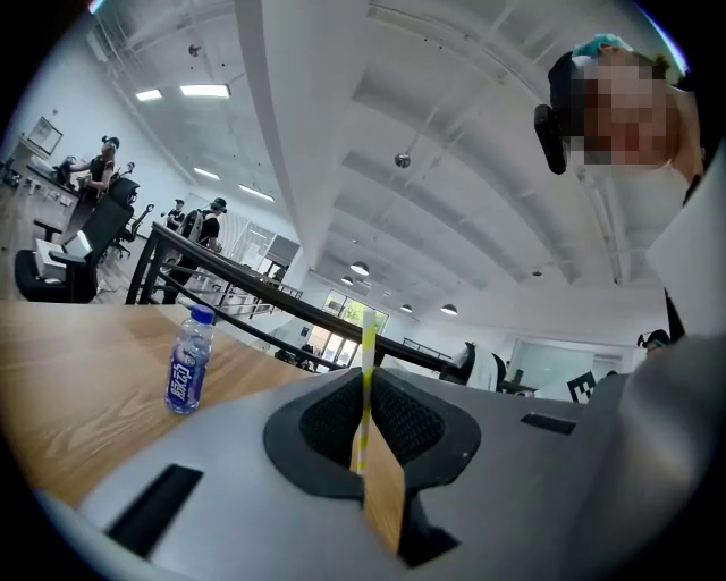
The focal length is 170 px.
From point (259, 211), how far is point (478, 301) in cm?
799.4

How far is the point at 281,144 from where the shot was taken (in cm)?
128.4

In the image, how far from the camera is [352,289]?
6.813 m

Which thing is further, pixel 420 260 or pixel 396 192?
pixel 420 260

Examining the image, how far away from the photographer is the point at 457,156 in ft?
6.306

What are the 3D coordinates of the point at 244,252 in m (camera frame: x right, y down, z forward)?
(-3.684, -1.066, 4.646)

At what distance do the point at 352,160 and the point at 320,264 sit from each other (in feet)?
14.005

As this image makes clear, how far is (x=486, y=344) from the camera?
5.077 metres

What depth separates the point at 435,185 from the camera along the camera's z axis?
2.882 metres

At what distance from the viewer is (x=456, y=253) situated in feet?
14.336

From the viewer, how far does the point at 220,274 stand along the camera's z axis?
73.2 cm

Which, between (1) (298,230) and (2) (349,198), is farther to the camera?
(2) (349,198)

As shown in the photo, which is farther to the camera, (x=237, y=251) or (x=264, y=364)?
(x=237, y=251)

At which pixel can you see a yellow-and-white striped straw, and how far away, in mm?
(369, 339), 97 mm

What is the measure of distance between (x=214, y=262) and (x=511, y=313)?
259.58 inches

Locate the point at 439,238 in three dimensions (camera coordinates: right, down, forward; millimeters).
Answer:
(1981, -1248, 4154)

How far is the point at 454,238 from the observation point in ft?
12.835

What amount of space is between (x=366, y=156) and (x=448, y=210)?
6.675ft
